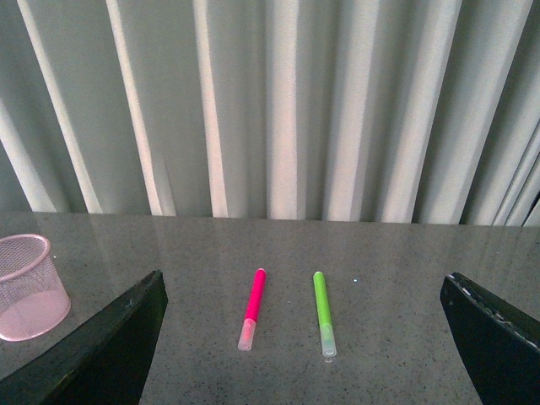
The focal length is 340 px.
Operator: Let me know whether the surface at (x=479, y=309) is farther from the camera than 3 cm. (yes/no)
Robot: Yes
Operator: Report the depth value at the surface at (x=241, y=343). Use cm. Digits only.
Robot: 39.4
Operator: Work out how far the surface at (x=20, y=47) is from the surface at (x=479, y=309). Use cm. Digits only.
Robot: 71.5
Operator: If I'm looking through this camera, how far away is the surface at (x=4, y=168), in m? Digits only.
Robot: 0.666
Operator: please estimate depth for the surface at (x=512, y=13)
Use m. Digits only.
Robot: 0.453
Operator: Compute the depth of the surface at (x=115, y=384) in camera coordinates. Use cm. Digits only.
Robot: 7.5
